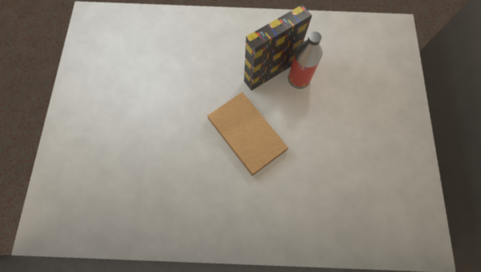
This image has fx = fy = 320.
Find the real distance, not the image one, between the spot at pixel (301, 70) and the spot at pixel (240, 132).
Roughly 23 centimeters
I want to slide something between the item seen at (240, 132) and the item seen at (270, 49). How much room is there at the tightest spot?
Roughly 3 centimeters
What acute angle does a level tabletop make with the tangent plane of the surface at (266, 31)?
Roughly 0 degrees
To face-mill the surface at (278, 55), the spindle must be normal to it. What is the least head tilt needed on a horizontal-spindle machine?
Roughly 0 degrees
